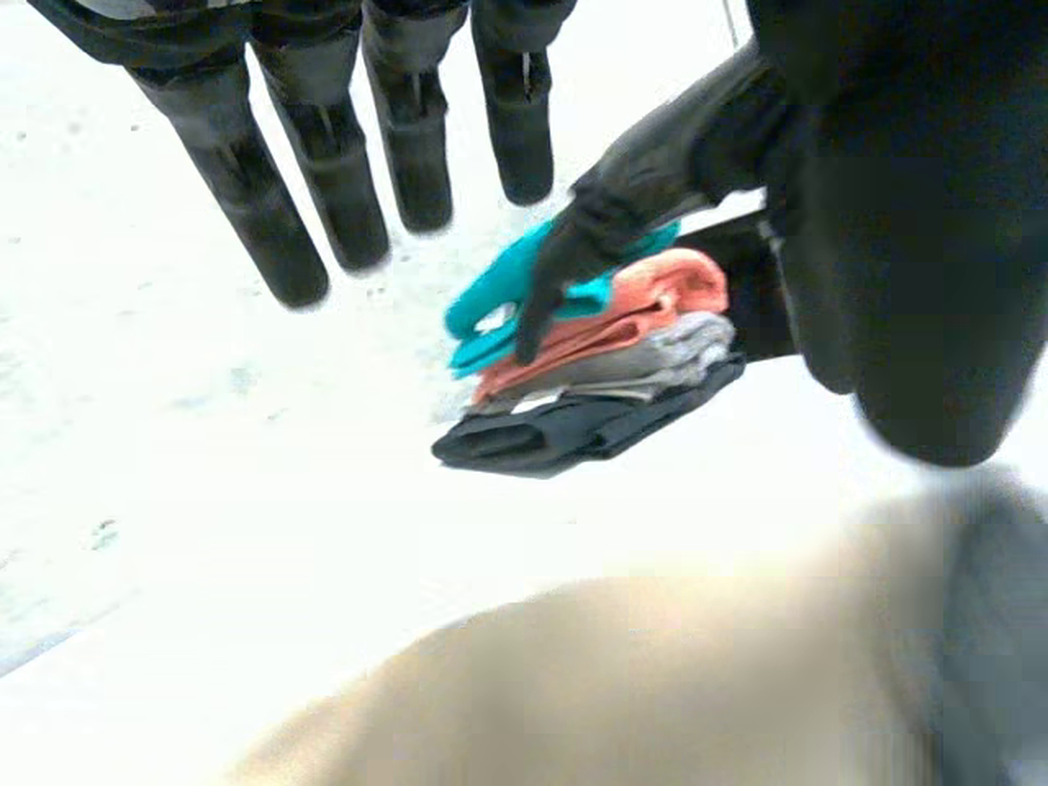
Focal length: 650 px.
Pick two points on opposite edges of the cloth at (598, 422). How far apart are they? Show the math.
True span ≈ 26.7 cm
Edges: (441, 460), (712, 396)
Span in pixels = sqrt((712 - 441)^2 + (460 - 396)^2) = 278 px
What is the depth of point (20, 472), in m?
0.554
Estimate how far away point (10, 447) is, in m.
0.551
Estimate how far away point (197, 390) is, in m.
0.683
